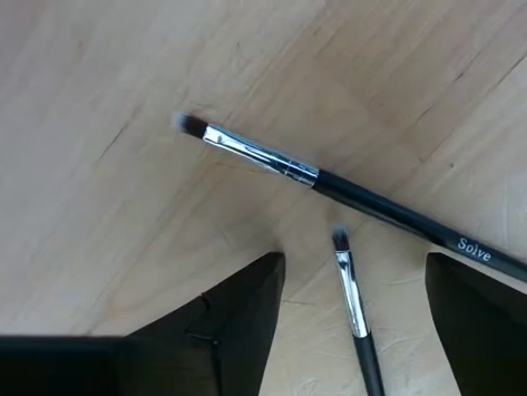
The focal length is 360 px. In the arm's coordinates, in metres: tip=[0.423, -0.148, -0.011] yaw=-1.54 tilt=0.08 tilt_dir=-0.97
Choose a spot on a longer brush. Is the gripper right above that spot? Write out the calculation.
Longer brush: at (393, 206)
Where the gripper would land: (352, 267)
Error right in the image ~ 0.010 m
Error up in the image ~ 0.022 m
Image right, in the arm's axes = (cos(yaw), sin(yaw)) = (cos(-1.54), sin(-1.54)) = (0.031, -1.000)
Image up, in the arm's axes = (-sin(yaw), cos(yaw)) = (1.000, 0.031)
Move = error right * image right + error up * image up = 0.010 * (0.031, -1.000) + 0.022 * (1.000, 0.031) = (0.022, -0.009) m
New position = tip + move = (0.423, -0.148) + (0.022, -0.009) = (0.445, -0.157) m
Length of the move = sqrt(0.022**2 + (-0.009)**2) = 0.024 m
Lined up (within 0.02 m)? 0.024 >= 0.02, so no
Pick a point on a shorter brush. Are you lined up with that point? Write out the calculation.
Shorter brush: at (351, 301)
Where the gripper would land: (352, 267)
Error right in the image ~ -0.001 m
Error up in the image ~ -0.008 m
Image right, in the arm's axes = (cos(yaw), sin(yaw)) = (cos(-1.54), sin(-1.54)) = (0.031, -1.000)
Image up, in the arm's axes = (-sin(yaw), cos(yaw)) = (1.000, 0.031)
Move = error right * image right + error up * image up = -0.001 * (0.031, -1.000) + (-0.008) * (1.000, 0.031) = (-0.008, 0.001) m
New position = tip + move = (0.423, -0.148) + (-0.008, 0.001) = (0.415, -0.147) m
Length of the move = sqrt((-0.008)**2 + 0.001**2) = 0.008 m
Lined up (within 0.02 m)? 0.008 < 0.02, so yes
